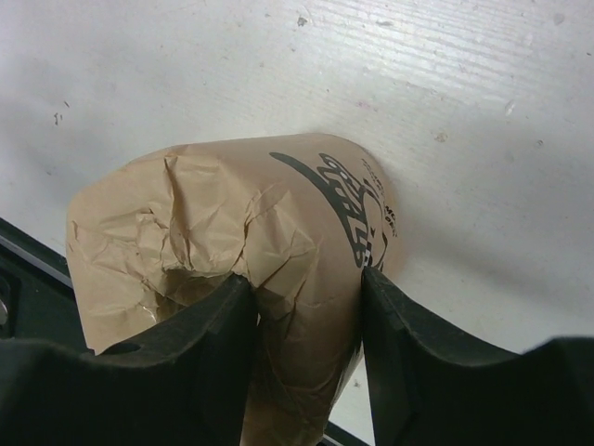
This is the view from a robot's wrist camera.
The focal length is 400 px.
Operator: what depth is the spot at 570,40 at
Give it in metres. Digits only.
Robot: 0.163
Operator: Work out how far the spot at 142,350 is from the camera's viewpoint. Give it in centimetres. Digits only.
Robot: 7.1
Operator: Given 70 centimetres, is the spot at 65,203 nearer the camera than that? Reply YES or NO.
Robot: YES
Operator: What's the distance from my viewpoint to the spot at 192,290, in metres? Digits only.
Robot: 0.126
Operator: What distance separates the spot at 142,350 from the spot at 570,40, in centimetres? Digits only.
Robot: 19.7
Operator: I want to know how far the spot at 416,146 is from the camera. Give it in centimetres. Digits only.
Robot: 20.0
